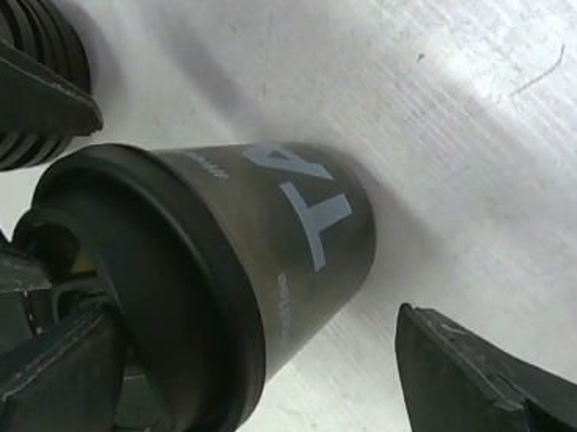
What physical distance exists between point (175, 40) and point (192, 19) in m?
0.013

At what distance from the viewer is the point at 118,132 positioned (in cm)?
29.7

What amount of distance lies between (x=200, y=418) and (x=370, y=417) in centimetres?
11.7

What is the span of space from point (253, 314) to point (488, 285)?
0.098 m

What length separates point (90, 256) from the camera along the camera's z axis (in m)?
0.142

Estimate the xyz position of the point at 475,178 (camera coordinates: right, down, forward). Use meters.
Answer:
(0.060, -0.012, 0.203)

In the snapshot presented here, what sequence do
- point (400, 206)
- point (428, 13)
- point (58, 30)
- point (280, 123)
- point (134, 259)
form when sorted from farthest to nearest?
point (58, 30) → point (280, 123) → point (400, 206) → point (428, 13) → point (134, 259)

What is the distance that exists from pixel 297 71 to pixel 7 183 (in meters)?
0.227

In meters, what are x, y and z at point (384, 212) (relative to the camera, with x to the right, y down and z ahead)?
(0.034, -0.001, 0.225)

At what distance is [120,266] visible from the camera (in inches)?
5.42

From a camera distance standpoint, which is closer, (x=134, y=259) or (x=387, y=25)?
(x=134, y=259)

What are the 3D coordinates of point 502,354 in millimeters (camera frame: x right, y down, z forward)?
(36, 23, 106)

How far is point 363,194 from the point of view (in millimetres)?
223

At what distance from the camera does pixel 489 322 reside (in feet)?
0.699

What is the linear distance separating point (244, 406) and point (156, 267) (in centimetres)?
4.1

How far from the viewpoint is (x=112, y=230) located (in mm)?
142

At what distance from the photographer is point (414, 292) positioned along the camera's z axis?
22.7 centimetres

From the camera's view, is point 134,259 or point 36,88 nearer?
point 134,259

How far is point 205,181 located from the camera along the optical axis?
155mm

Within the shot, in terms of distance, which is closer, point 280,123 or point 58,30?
point 280,123

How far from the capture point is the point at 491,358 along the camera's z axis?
0.338 ft

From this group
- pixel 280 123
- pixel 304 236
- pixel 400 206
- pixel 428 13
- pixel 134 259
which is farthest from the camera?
pixel 280 123

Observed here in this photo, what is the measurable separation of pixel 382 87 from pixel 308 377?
0.128 meters
